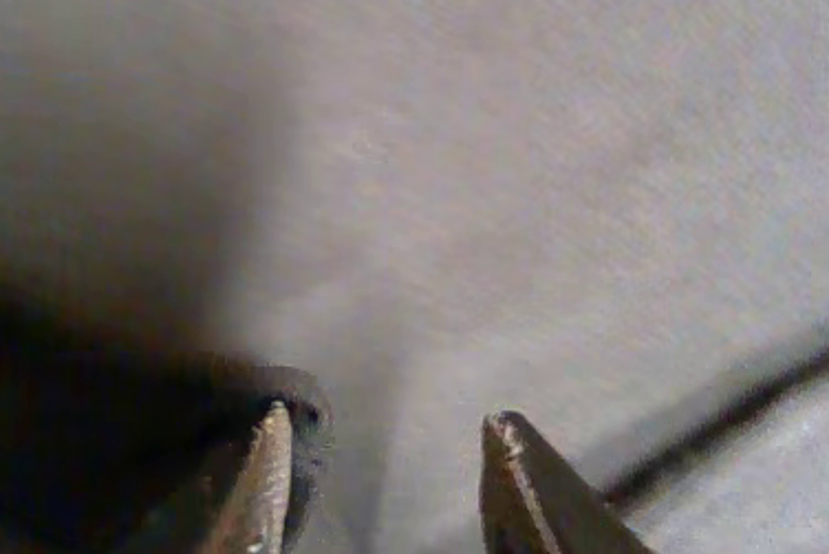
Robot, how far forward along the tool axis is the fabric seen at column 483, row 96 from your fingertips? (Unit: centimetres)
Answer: Around 6.6 cm forward.
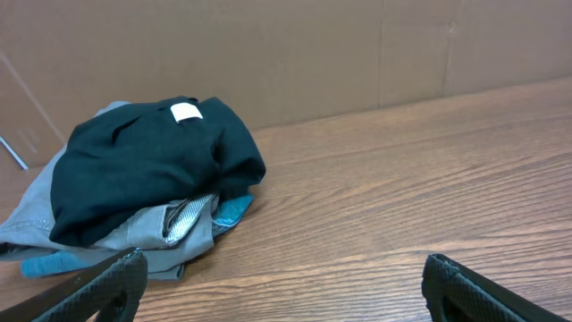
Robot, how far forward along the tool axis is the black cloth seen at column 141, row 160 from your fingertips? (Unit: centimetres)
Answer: Around 19.5 cm forward.
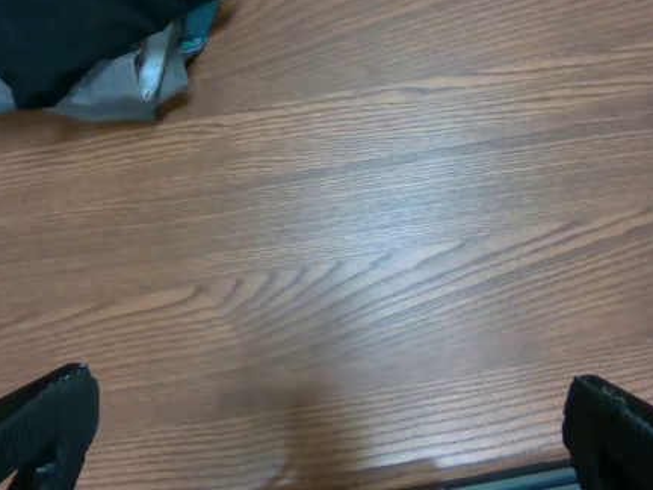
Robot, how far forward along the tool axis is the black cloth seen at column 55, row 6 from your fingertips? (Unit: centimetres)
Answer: Around 33.6 cm forward.
